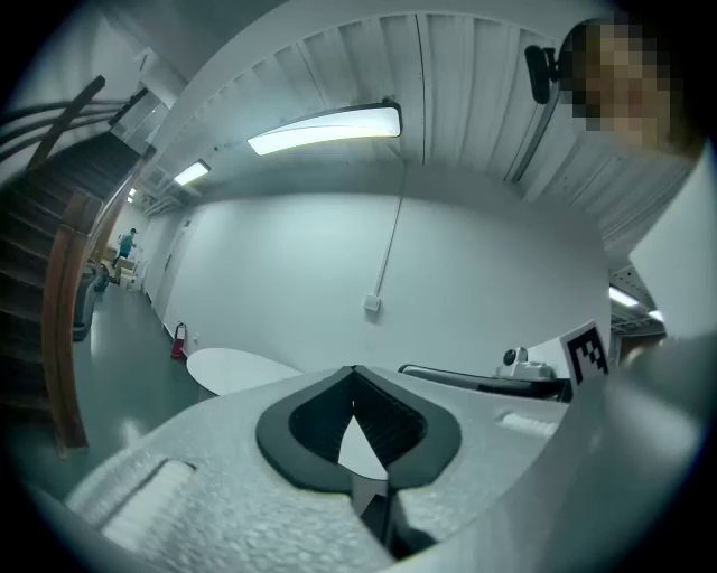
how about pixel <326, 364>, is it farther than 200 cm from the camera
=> No.
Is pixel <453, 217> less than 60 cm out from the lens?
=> No.
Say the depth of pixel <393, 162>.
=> 131 cm.
